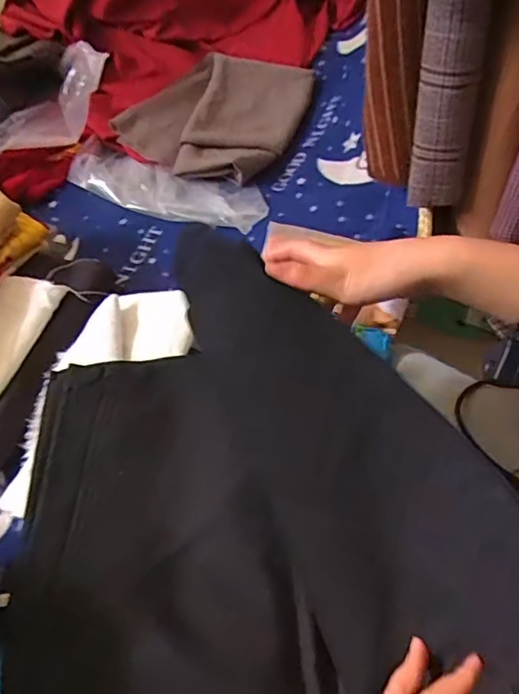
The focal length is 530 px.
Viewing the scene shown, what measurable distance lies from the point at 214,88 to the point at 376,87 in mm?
384

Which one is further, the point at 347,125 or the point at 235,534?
the point at 347,125

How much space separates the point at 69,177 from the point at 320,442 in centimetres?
65.3

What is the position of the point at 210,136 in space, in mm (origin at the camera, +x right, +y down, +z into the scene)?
(-75, -322, 813)

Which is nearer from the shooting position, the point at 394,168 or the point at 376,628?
the point at 376,628

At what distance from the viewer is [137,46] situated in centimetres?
90.6

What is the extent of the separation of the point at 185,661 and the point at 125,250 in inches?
20.85

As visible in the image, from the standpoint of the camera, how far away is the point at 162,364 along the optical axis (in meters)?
0.556

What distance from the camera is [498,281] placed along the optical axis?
35.4 centimetres

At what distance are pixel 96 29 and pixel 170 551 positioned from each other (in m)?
0.865

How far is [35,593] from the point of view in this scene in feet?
1.424

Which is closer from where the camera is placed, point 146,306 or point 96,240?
point 146,306

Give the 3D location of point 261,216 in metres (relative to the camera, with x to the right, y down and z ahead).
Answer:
(0.003, -0.182, 0.741)

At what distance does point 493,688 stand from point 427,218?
0.508 m

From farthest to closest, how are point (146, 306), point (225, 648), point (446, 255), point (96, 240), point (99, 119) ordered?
point (99, 119) → point (96, 240) → point (146, 306) → point (225, 648) → point (446, 255)

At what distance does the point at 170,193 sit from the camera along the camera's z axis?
79.3 cm

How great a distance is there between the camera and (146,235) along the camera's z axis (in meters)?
0.758

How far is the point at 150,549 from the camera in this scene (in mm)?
446

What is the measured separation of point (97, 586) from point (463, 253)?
1.278 ft

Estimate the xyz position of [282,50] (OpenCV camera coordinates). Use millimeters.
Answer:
(40, -520, 939)

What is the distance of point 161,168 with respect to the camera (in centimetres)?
80.6

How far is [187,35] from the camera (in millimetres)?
927

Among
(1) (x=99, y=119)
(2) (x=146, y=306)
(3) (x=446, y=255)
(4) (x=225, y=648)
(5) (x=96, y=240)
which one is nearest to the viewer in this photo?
(3) (x=446, y=255)
